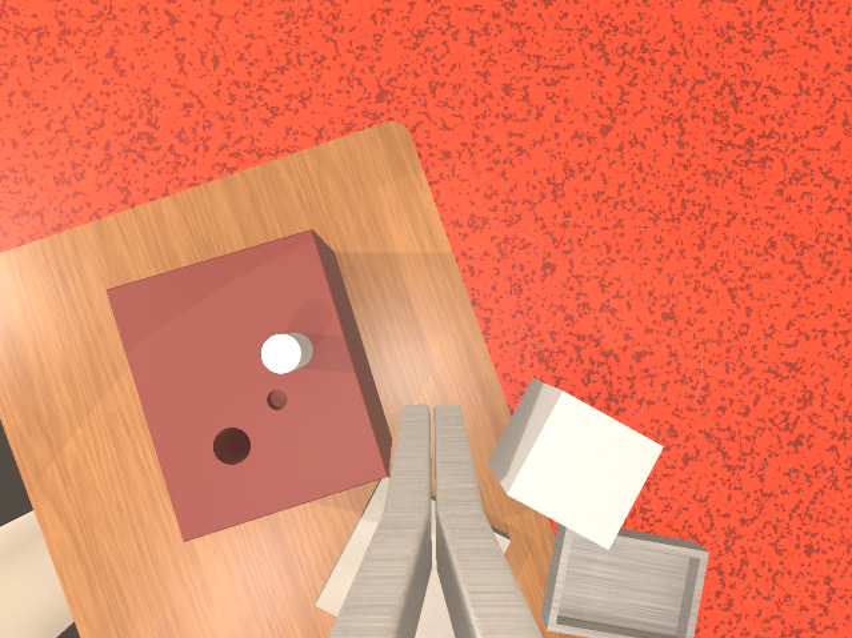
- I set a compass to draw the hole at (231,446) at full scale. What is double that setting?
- 14 mm
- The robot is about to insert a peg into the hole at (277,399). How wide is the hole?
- 8 mm
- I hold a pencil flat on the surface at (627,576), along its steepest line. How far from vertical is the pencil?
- 90 deg
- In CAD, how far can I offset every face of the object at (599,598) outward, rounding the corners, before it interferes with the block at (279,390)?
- 96 mm
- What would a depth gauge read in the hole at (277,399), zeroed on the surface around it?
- 6 mm
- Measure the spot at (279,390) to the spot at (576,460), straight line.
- 126 mm
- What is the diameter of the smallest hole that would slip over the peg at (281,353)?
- 13 mm
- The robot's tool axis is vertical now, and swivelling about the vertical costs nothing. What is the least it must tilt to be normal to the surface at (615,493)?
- 0 deg
